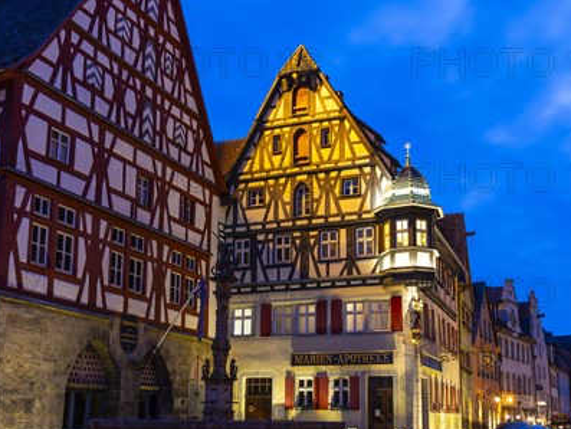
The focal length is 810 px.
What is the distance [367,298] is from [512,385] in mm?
33552

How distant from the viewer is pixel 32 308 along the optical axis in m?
23.4

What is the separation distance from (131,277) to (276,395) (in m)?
11.4

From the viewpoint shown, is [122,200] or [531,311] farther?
[531,311]

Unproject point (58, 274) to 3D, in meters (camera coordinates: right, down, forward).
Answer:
(-7.05, 1.85, 24.88)

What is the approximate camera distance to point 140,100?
30384mm

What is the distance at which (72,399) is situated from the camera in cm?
2598

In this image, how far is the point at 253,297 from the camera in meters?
38.4

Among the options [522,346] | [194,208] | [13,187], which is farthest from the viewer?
[522,346]

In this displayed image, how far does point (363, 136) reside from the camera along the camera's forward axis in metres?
37.6

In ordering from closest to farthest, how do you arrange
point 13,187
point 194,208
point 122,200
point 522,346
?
point 13,187, point 122,200, point 194,208, point 522,346

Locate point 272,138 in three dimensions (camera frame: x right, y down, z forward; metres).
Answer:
(-0.64, -3.70, 39.60)

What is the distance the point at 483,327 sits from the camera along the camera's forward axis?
57.2 meters

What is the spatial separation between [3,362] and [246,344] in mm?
17170

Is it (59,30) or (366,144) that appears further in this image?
(366,144)

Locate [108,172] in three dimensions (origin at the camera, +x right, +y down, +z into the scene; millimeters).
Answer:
(-6156, -1476, 27965)

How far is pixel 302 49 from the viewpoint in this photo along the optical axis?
40.0m

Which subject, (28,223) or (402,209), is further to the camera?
(402,209)

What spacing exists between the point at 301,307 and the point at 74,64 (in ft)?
52.8

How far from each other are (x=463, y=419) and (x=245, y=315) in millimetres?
15977

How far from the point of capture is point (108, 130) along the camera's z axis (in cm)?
2823

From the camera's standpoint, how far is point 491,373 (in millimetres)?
57826

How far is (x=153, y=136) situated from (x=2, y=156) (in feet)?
27.6
